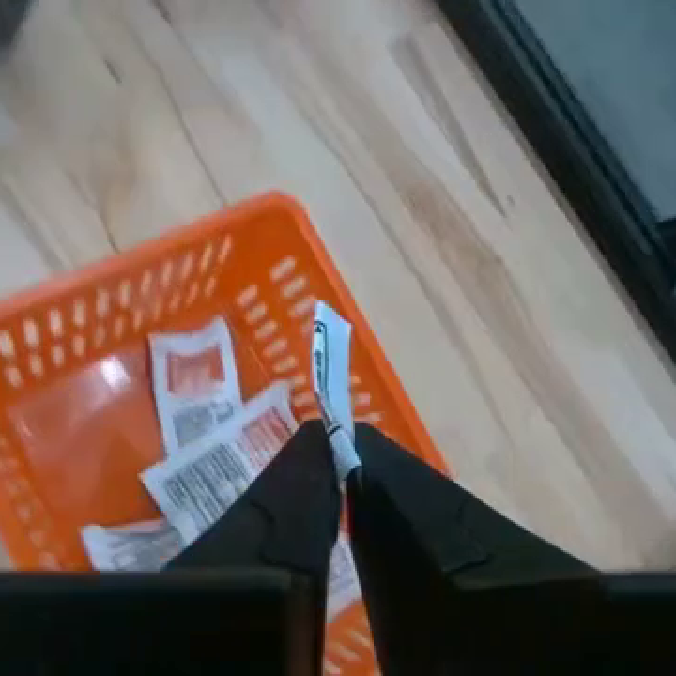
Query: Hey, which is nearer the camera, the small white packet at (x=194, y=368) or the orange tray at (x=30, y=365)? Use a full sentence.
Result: Looking at the small white packet at (x=194, y=368) and the orange tray at (x=30, y=365), what sits nearer the lens is the orange tray.
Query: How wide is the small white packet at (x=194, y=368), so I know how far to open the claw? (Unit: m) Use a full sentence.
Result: Width-wise, the small white packet at (x=194, y=368) comes in at 0.029 metres.
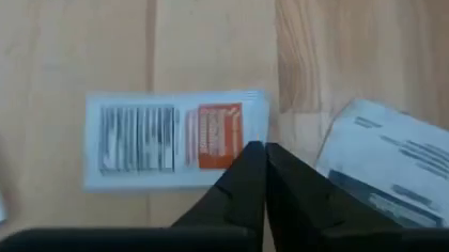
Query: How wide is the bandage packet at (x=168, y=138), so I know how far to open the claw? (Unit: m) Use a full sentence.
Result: Width-wise, the bandage packet at (x=168, y=138) comes in at 0.030 metres.
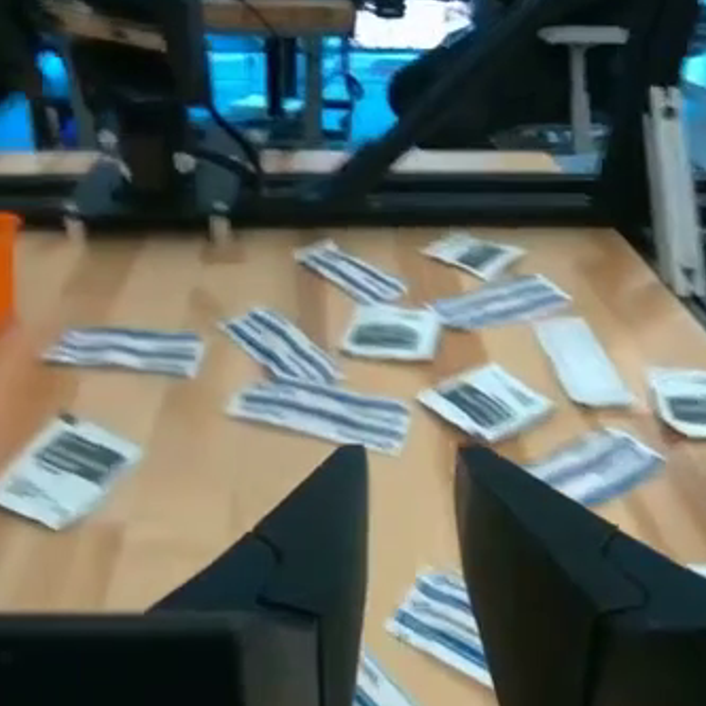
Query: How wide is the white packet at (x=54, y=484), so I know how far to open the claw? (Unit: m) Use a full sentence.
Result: Width-wise, the white packet at (x=54, y=484) comes in at 0.054 metres.
